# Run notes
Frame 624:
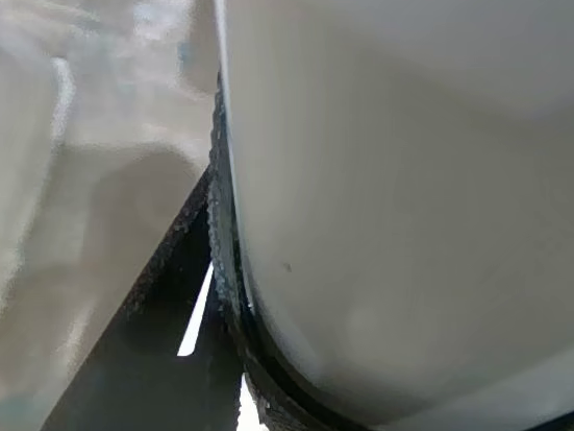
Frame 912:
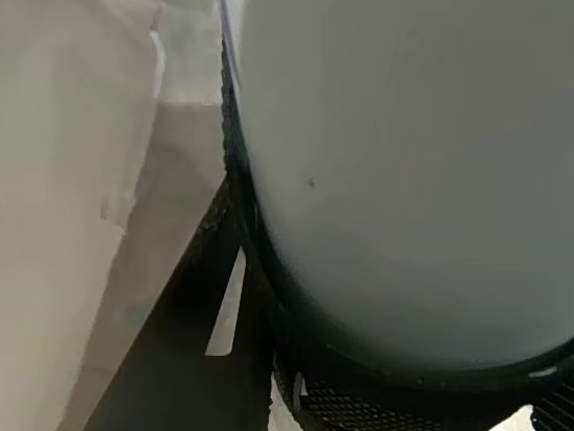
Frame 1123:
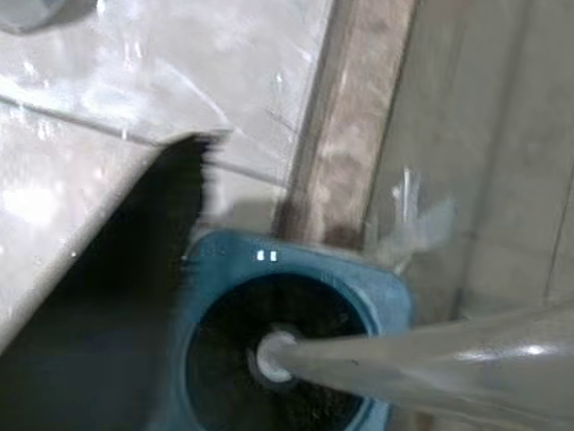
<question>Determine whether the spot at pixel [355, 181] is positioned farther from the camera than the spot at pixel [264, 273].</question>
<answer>yes</answer>
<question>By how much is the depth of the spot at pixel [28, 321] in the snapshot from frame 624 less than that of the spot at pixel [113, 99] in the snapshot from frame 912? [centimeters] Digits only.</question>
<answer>11.3</answer>
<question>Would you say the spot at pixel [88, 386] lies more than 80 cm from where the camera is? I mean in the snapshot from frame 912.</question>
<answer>no</answer>
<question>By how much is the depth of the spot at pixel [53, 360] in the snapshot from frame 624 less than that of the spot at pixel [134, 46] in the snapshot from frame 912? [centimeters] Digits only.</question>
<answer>13.7</answer>
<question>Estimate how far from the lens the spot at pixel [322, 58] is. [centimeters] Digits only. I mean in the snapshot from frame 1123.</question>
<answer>47.1</answer>
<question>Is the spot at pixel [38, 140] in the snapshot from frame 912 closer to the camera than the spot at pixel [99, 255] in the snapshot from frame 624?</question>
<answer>no</answer>
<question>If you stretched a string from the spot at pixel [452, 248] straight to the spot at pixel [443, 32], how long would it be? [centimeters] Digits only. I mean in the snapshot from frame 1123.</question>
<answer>15.8</answer>
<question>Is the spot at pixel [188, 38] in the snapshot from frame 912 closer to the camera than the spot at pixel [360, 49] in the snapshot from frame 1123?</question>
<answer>no</answer>
